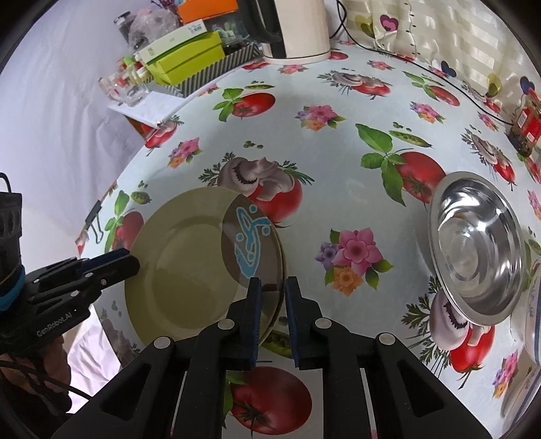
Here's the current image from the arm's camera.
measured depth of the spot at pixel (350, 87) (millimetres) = 242
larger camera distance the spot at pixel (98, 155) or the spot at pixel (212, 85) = spot at pixel (98, 155)
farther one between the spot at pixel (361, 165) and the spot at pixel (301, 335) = spot at pixel (361, 165)
